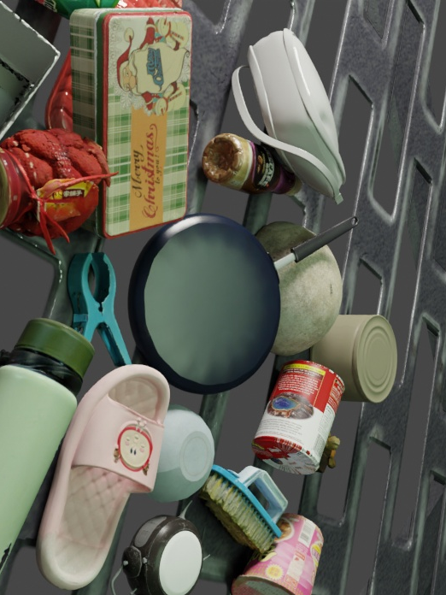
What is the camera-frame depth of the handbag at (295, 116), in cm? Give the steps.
Edge pixels: (258, 41), (338, 204)
Real size across the line of sight: about 22.9 cm
Size in pixels = sqrt((338 - 258)^2 + (204 - 41)^2) = 182 px
Focal length: about 780 px
Distance from the camera = focal length * real size / size in pixels = 780 * 22.9 / 182 = 98.1 cm
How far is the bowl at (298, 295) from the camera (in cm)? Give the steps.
Edge pixels: (281, 221), (299, 353)
Real size across the line of sight: about 17.2 cm
Size in pixels = sqrt((299 - 281)^2 + (353 - 221)^2) = 133 px
Distance from the camera = focal length * real size / size in pixels = 780 * 17.2 / 133 = 100.9 cm
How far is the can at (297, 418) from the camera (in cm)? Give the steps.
Edge pixels: (317, 363), (281, 470)
Real size across the line of sight: about 14.2 cm
Size in pixels = sqrt((317 - 281)^2 + (470 - 363)^2) = 113 px
Distance from the camera = focal length * real size / size in pixels = 780 * 14.2 / 113 = 98.0 cm
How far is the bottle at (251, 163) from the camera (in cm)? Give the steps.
Edge pixels: (203, 150), (301, 187)
Real size across the line of sight: about 12.6 cm
Size in pixels = sqrt((301 - 203)^2 + (187 - 150)^2) = 105 px
Distance from the camera = focal length * real size / size in pixels = 780 * 12.6 / 105 = 93.6 cm
